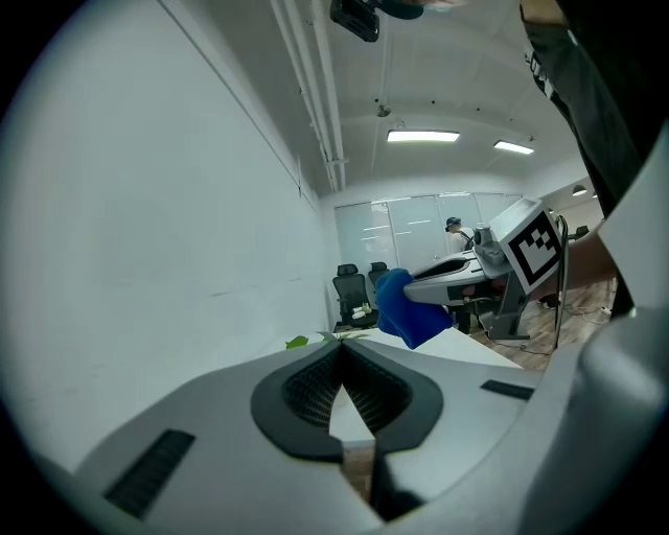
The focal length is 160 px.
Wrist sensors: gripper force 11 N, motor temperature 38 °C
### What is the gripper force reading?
The gripper force reading is 11 N.

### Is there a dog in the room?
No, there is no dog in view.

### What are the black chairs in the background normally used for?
Sitting at a desk

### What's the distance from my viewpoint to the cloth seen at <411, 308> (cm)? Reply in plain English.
Looks like 18.8 cm.

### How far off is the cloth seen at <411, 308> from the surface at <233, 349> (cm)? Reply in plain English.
Roughly 59.9 cm.

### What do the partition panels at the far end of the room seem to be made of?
They seem to be made of glass.

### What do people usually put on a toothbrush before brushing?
Toothpaste

